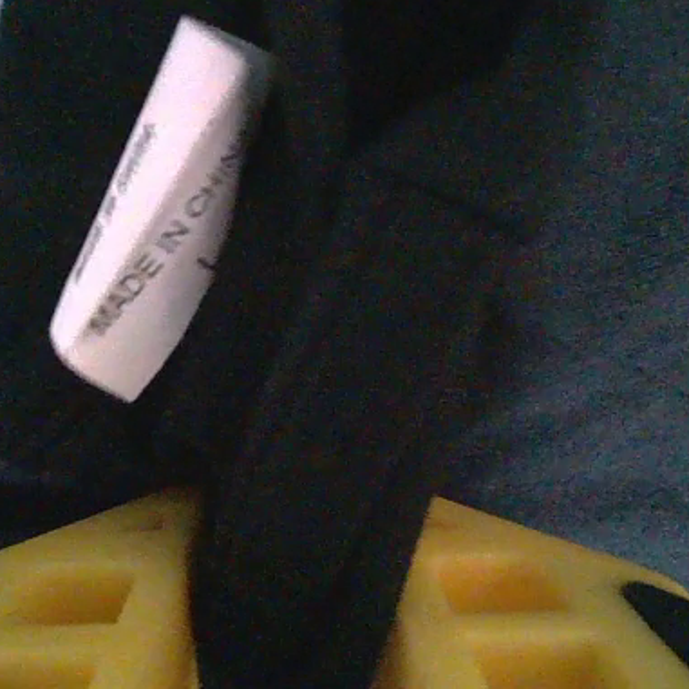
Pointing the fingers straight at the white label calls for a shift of 0.6 in left and 1.7 in up.
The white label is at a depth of 3.1 in.
